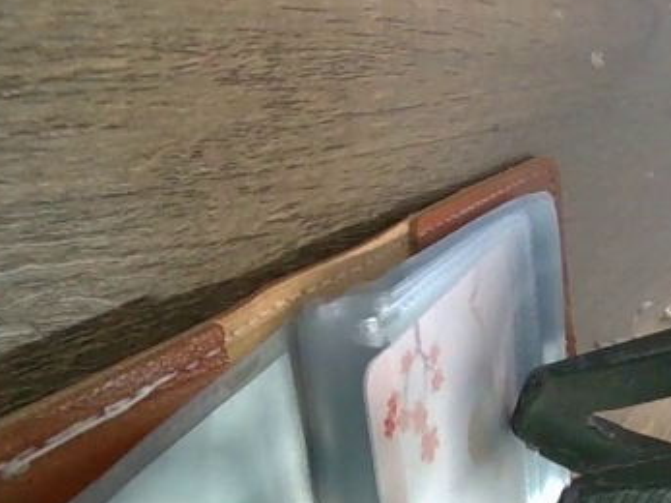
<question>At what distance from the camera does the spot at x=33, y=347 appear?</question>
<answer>75 mm.</answer>
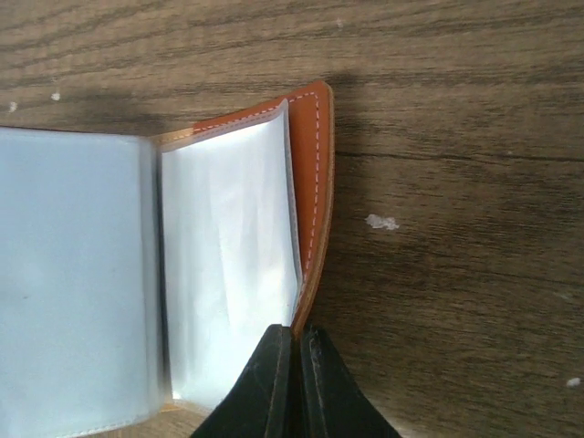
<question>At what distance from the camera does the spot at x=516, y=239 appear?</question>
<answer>92 mm.</answer>
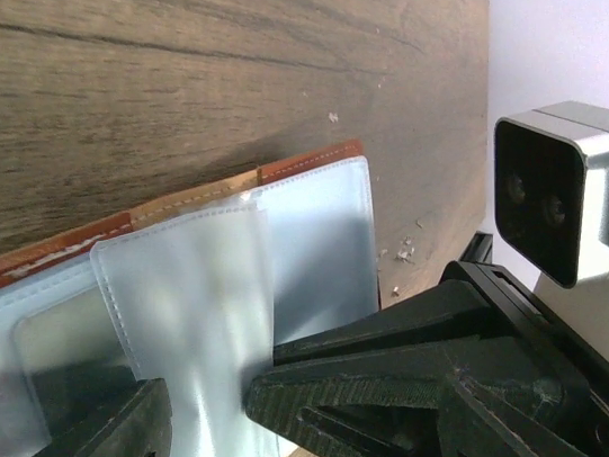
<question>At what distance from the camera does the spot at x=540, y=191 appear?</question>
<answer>121 mm.</answer>
